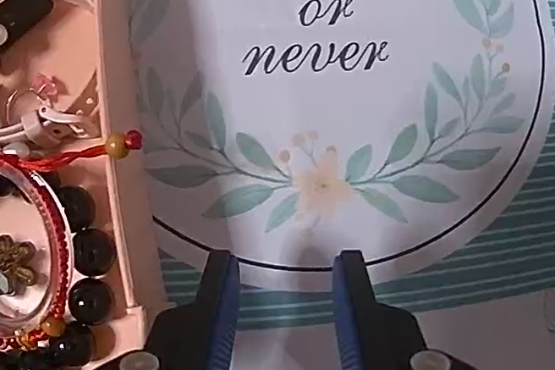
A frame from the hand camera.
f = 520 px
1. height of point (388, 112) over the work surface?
0.0 cm
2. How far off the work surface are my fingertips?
3.6 cm
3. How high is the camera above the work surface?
17.1 cm
